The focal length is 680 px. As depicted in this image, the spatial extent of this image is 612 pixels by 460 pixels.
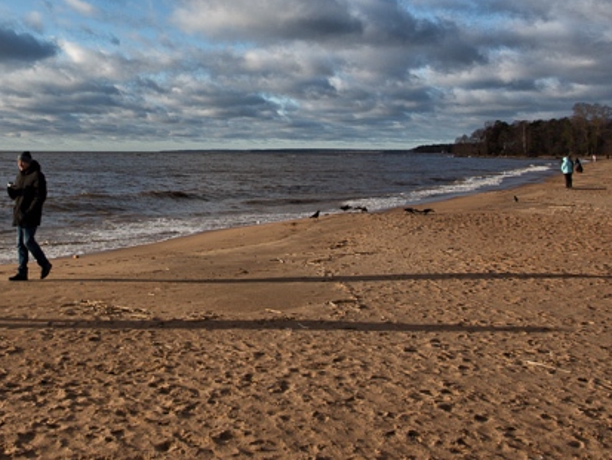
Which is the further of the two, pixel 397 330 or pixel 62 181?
pixel 62 181

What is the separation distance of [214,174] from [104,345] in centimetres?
6815

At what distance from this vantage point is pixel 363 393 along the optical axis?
6.94 meters

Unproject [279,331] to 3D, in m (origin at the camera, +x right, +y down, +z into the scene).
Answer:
(-0.42, 1.26, 9.10)

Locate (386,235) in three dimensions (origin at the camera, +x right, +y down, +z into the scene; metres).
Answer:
(2.00, 0.06, 20.04)

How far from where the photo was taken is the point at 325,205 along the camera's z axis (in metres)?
36.7

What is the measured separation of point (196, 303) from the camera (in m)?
10.6

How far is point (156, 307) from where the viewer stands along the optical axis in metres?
10.1

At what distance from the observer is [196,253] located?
54.8ft

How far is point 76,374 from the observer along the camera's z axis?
691 centimetres

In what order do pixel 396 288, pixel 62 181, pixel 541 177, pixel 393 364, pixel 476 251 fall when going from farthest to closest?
1. pixel 541 177
2. pixel 62 181
3. pixel 476 251
4. pixel 396 288
5. pixel 393 364

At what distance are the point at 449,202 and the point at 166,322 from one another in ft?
89.3

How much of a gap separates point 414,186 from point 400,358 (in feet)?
165

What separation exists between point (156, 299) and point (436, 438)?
5771mm

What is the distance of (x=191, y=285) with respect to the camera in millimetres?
12028

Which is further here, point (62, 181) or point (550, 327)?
point (62, 181)

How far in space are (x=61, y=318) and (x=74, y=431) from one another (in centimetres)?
396

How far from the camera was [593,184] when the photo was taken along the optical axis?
162 feet

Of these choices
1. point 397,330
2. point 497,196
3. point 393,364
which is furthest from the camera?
point 497,196

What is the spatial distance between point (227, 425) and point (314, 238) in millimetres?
13769

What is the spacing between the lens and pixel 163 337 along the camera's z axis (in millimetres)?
8518

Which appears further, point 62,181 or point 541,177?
point 541,177

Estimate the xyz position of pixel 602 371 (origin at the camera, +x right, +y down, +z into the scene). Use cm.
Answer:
(286, 135, 816)
